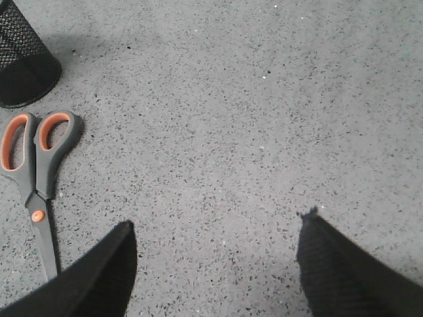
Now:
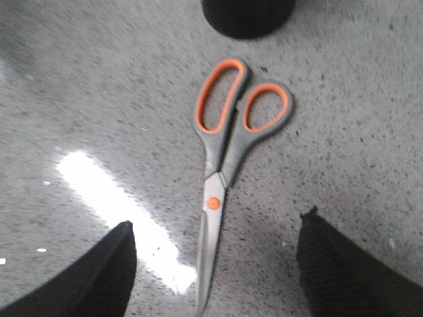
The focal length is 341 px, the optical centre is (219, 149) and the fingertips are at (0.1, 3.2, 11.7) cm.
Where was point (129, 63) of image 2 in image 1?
out of view
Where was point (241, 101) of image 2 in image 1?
[35, 136]
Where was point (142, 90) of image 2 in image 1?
out of view
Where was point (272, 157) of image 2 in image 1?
[79, 160]
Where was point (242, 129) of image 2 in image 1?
[43, 152]
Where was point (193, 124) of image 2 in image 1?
[5, 175]
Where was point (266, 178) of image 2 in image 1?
[80, 176]
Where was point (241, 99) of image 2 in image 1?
[35, 135]
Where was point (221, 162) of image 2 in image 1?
[35, 184]
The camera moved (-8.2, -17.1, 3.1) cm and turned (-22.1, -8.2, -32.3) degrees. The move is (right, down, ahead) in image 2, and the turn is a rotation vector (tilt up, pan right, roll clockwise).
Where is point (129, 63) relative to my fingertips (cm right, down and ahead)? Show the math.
In image 1: out of view, so can't triangulate
Estimated depth ≈ 29.9 cm
Right of the camera = (x − centre x) × depth / focal length = (129 − 219) × 29.9 / 341 = -7.9 cm
Down from the camera = (y − centre y) × depth / focal length = (63 − 149) × 29.9 / 341 = -7.5 cm
Offset = (right, down, depth) − fingertips = (-7.9, -7.5, 29.9) − (0.1, 3.2, 11.7) = (-8.0, -10.7, 18.2) cm
Between the fingers? no
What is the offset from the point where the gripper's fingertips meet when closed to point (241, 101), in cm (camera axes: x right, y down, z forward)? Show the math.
In image 1: (35, 136)
Lens distortion: small
Without the rotation = (35, 136) rotated by (22.1, 8.2, 32.3) degrees = (146, -89)
Disparity in y = -89 − 101 = -190 px
Pixels from centre = -89 − 149 = -238 px
Depth = (focal length × move down − pixels from centre × move ahead) / disparity = (341 × (-17.1) − (-238) × 3.1) / (-190) = (-5831.1 − (-737.8)) / (-190) = -5093.3 / (-190) = 26.8 cm
Right of the camera = (x − centre x) × depth / focal length = (241 − 219) × 26.8 / 341 = 1.7 cm
Down from the camera = (y − centre y) × depth / focal length = (101 − 149) × 26.8 / 341 = -3.8 cm
Offset = (right, down, depth) − fingertips = (1.7, -3.8, 26.8) − (0.1, 3.2, 11.7) = (1.6, -7.0, 15.1) cm
Between the fingers? no
